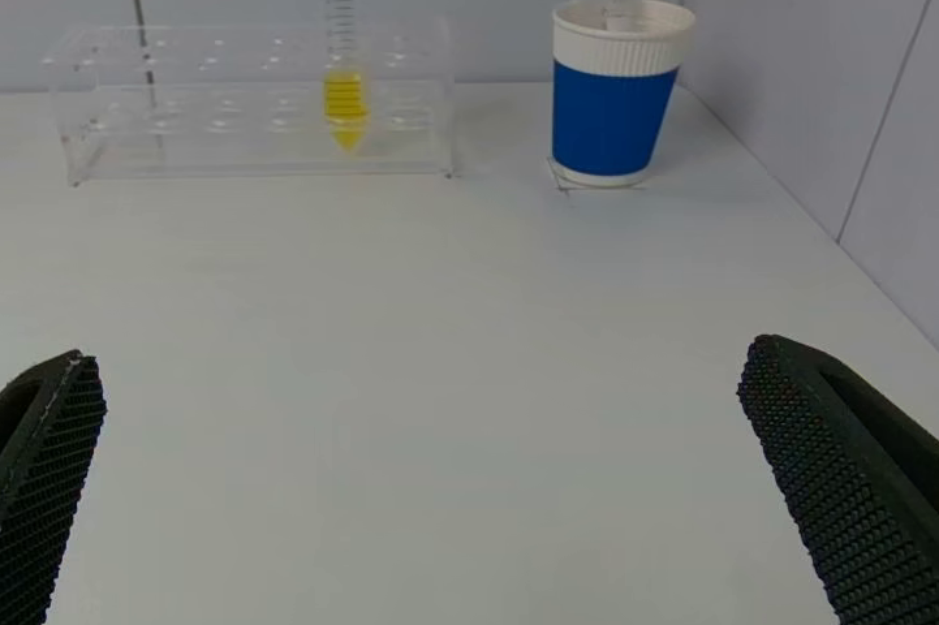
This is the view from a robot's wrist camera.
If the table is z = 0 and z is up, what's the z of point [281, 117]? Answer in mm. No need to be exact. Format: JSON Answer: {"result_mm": 24}
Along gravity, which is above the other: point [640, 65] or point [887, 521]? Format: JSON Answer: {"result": "point [887, 521]"}
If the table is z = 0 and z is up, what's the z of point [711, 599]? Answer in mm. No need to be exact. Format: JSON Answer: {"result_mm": 0}
